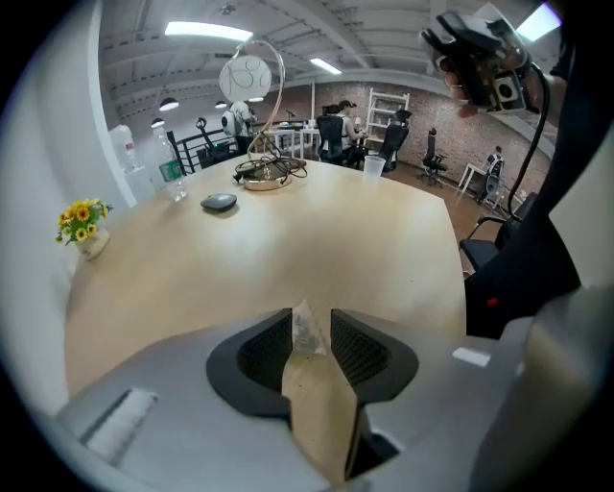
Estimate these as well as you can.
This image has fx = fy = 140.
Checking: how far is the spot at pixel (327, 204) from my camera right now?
~12.7in

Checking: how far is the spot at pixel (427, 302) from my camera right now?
~6.1in

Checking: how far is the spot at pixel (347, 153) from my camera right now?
~85.6in

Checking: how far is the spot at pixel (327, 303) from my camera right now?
~6.3in

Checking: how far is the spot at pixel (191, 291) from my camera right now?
~6.4in

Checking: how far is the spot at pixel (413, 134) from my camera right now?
~120.1in

